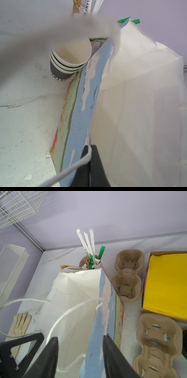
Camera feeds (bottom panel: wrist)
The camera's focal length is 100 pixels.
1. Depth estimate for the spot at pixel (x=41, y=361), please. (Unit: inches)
2.5 inches
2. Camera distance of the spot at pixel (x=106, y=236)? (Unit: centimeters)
58.4 centimeters
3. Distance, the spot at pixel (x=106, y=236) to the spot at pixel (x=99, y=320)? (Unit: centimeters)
51.3 centimeters
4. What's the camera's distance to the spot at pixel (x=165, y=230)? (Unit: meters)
0.502 meters
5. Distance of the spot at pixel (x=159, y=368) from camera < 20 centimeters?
Nope
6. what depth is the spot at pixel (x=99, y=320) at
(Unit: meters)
0.173 meters
